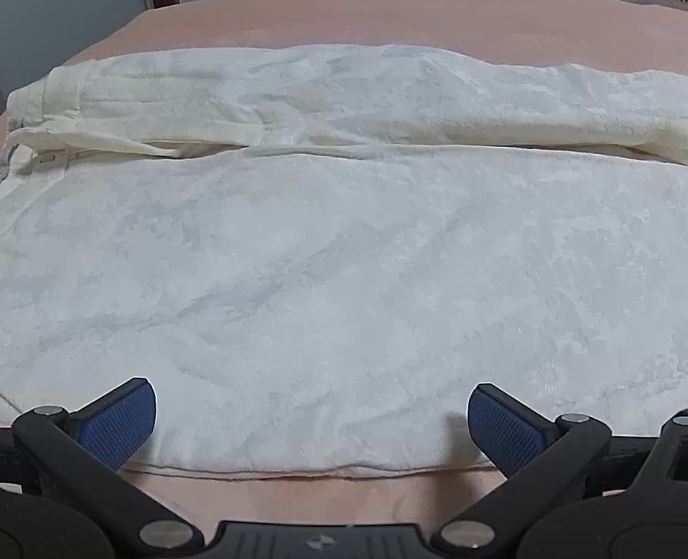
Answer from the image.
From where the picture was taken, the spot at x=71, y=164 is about 31.5 cm away.
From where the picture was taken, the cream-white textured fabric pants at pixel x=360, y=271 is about 22.2 cm away.
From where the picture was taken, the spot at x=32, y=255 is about 24.2 cm away.
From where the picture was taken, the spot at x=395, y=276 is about 21.9 cm away.
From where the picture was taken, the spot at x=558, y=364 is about 18.1 cm away.
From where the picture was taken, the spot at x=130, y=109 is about 31.7 cm away.
